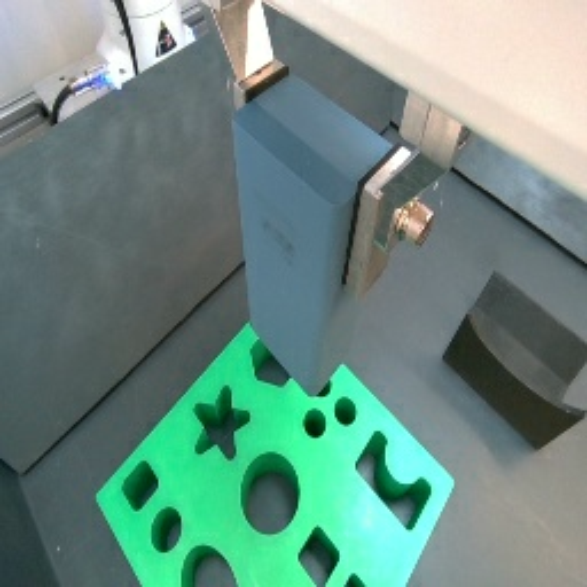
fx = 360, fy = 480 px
(1) Say how far the green board at pixel <207, 494> is from the spot at <475, 322>.
Options: 46 millimetres | 85 millimetres | 158 millimetres | 294 millimetres
Solution: 294 millimetres
(2) Guess how far the green board at pixel <207, 494> is from the lens.
Options: 314 millimetres | 1358 millimetres | 653 millimetres
Solution: 314 millimetres
(3) depth of the spot at <519, 354>
Options: 263 millimetres | 617 millimetres | 403 millimetres | 172 millimetres
Solution: 403 millimetres
